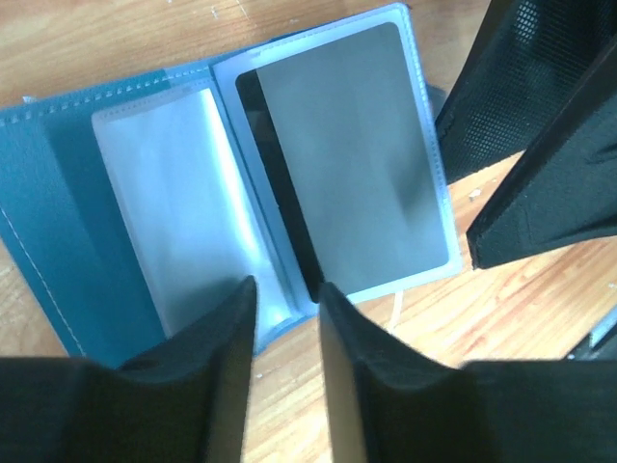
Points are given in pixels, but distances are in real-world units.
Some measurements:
Point (x=258, y=149) and point (x=570, y=122): distance?
8.6 centimetres
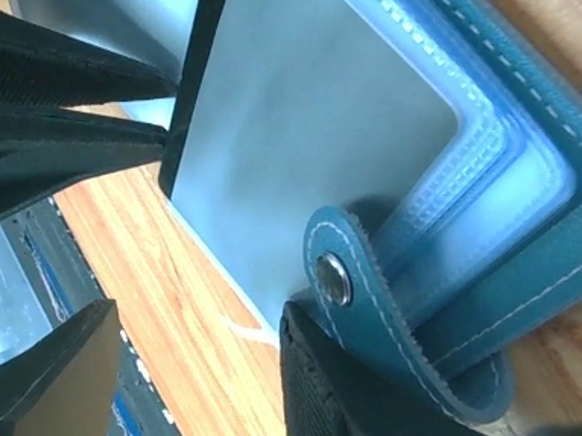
Point (x=336, y=246) and point (x=309, y=67): distance?
3.0 centimetres
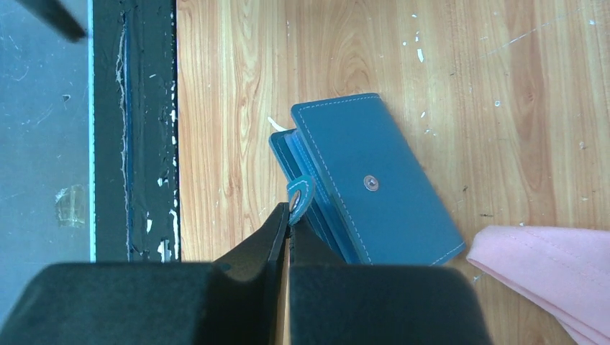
Point (x=561, y=266) and point (x=542, y=290): distance?
1.5 centimetres
